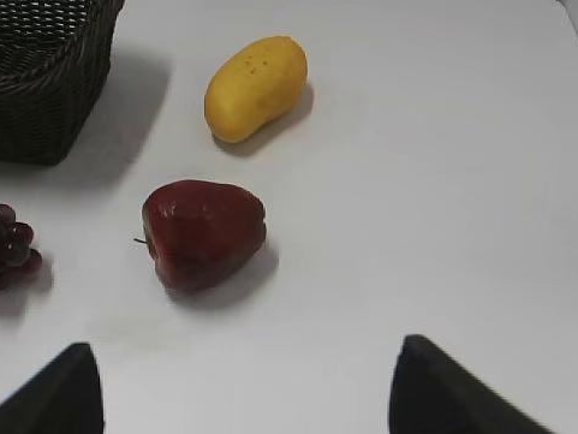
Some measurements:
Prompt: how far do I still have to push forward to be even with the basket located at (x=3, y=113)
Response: Approx. 13.0 inches.

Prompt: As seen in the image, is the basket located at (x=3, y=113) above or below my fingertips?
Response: In the image, the basket located at (x=3, y=113) is above the fingertips.

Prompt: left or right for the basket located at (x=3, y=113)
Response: From what I can see, left.

